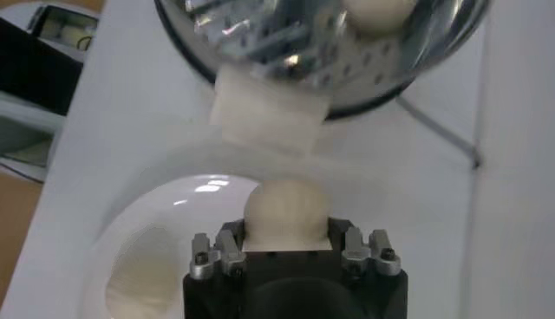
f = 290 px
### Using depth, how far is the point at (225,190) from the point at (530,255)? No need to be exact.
397 millimetres

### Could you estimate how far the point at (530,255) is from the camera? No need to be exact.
The point at (530,255) sits about 357 millimetres away.

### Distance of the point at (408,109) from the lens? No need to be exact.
Maybe 445 millimetres.

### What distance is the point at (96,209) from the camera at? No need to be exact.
Maybe 372 millimetres.

